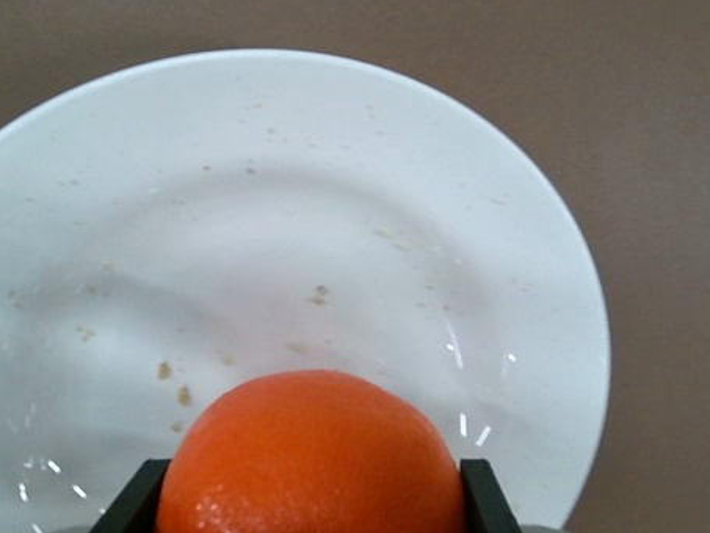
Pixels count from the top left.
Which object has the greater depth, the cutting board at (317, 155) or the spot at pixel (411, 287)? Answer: Not in the image
Camera-to-plate at (242, 217) range? In millimeters, please. Answer: About 187 mm
orange visible? Answer: Yes
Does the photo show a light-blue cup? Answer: No
